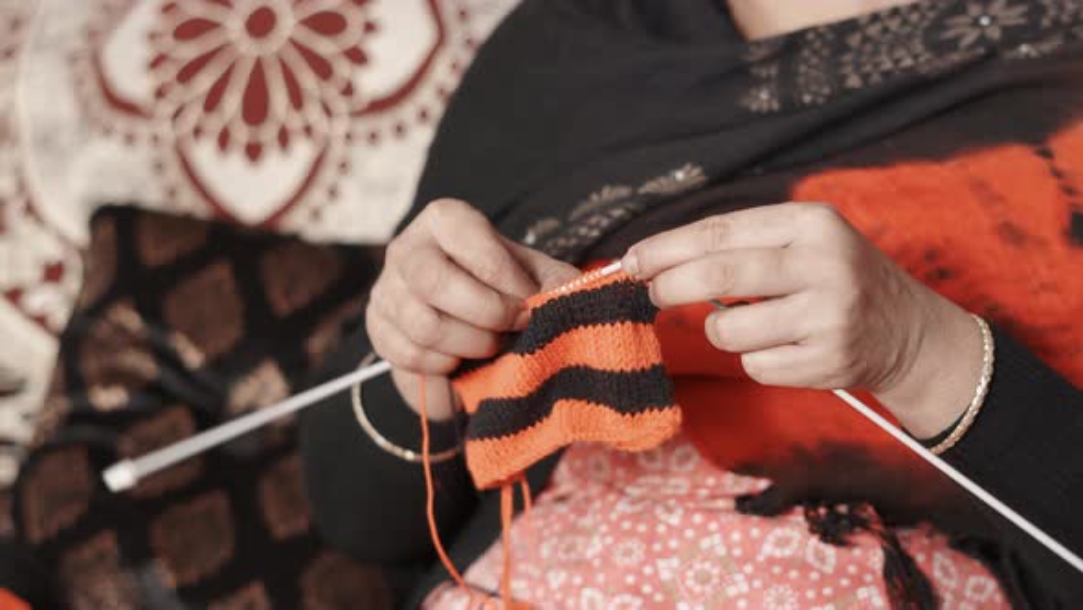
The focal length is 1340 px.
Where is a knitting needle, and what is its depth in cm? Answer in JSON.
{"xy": [259, 419], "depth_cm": 69.1}
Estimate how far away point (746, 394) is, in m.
0.811
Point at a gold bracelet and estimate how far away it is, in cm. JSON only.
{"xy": [977, 392], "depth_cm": 67.5}
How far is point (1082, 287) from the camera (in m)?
0.722
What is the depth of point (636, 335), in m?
0.693
